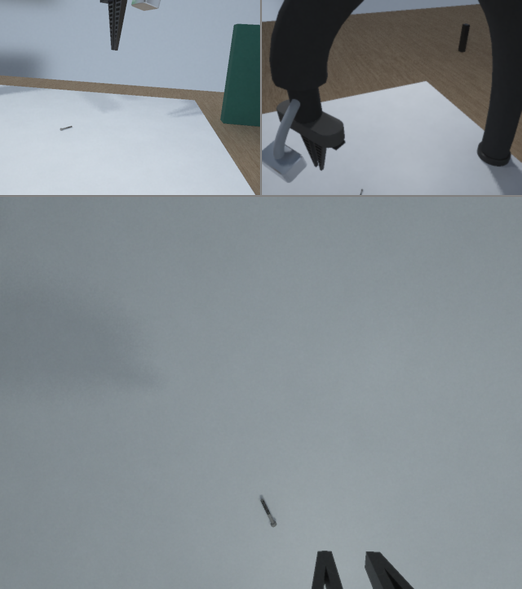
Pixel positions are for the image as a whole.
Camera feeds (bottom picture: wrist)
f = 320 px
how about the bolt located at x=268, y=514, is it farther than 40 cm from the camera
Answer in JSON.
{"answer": false}
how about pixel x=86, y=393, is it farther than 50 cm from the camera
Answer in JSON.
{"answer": false}
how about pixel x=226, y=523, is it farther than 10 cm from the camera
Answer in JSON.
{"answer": true}
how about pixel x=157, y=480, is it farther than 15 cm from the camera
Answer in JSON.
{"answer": true}
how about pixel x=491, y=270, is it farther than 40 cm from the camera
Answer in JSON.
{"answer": false}
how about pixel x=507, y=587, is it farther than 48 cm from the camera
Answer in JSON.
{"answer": false}
